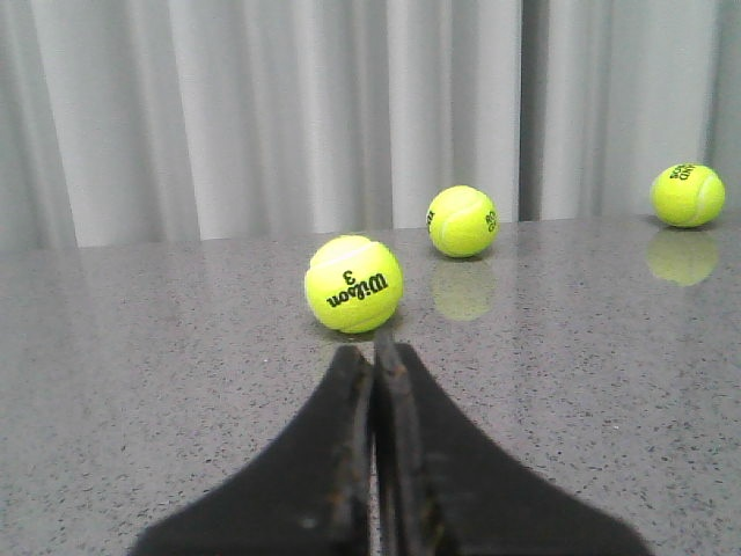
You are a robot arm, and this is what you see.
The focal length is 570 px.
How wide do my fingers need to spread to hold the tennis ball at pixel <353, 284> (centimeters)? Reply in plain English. From the image, the width of the tennis ball at pixel <353, 284> is estimated at 6.6 centimeters.
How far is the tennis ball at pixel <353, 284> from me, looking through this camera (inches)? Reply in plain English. From the lens, the tennis ball at pixel <353, 284> is about 14.5 inches away.
